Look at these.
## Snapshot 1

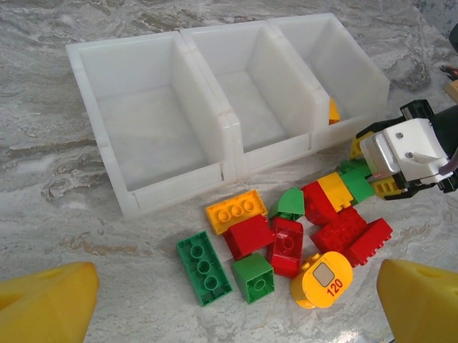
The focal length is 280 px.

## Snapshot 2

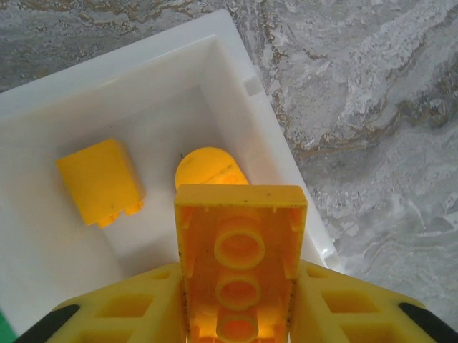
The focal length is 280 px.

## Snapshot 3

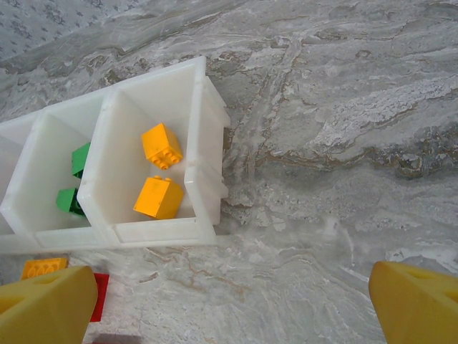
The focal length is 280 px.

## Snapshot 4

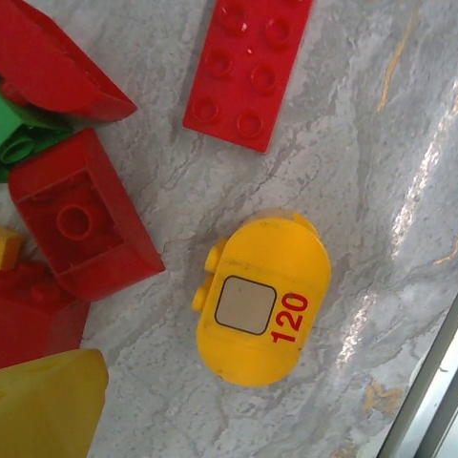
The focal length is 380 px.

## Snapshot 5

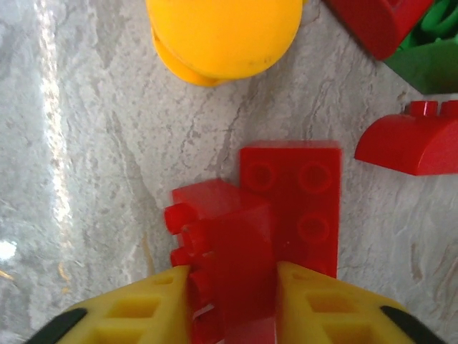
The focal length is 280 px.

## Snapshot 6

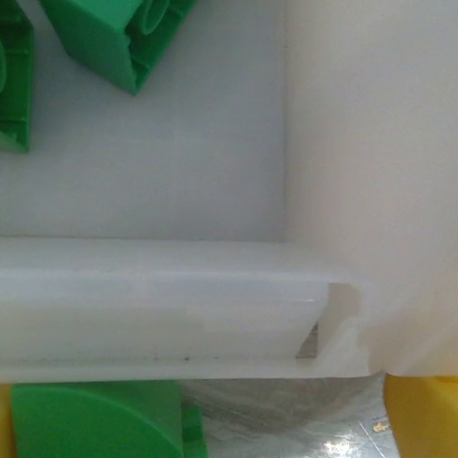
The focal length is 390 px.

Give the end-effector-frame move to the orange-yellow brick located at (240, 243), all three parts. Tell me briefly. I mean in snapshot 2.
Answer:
Shift 0.0 inches to the right, 0.9 inches up and 0.4 inches back.
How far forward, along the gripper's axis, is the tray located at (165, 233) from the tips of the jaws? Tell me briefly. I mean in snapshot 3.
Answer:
The tray located at (165, 233) is 5.6 inches ahead.
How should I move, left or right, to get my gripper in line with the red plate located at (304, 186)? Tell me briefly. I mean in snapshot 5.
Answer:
Right, I think.
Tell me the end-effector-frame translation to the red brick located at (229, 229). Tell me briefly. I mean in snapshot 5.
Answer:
You'd move 0.0 inches to the left, 1.0 inches up and 0.3 inches back.
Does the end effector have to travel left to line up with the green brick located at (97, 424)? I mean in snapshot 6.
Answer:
yes
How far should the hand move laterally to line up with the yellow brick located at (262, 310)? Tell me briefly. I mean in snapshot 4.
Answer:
Looks like 0.4 inches to the left.
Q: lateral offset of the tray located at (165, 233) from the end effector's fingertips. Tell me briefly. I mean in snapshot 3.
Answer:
It's 2.4 inches to the left.
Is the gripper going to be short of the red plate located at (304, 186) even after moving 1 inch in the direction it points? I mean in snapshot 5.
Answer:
no
